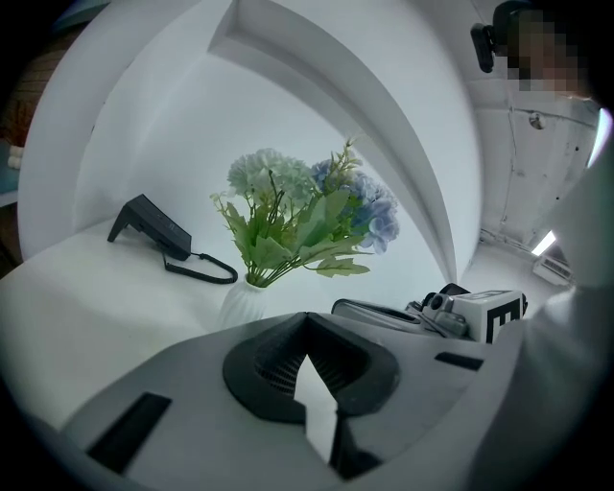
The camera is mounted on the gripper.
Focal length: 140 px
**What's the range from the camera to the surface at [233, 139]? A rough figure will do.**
Approximately 0.33m.

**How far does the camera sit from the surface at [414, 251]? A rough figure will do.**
Approximately 0.97m.

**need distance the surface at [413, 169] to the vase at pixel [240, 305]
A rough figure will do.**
Approximately 0.88m.

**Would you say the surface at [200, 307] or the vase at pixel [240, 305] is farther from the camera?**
The surface at [200, 307].

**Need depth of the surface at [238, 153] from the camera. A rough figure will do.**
Approximately 0.35m.

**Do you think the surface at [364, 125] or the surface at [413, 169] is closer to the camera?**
The surface at [364, 125].

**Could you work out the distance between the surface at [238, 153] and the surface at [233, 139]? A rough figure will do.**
Approximately 0.05m.

